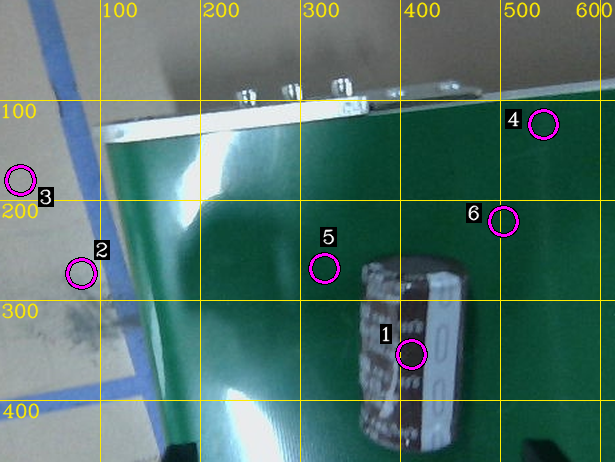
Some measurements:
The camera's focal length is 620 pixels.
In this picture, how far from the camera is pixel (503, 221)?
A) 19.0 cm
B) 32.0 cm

A)

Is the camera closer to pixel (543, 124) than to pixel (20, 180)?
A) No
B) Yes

B)

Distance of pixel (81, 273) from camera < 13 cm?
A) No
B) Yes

A)

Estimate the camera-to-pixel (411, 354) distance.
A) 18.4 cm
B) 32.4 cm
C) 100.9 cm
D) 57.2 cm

A)

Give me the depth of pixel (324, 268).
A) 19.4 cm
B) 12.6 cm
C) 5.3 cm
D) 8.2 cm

A)

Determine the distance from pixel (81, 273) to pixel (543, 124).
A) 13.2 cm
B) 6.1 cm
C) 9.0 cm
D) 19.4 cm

D)

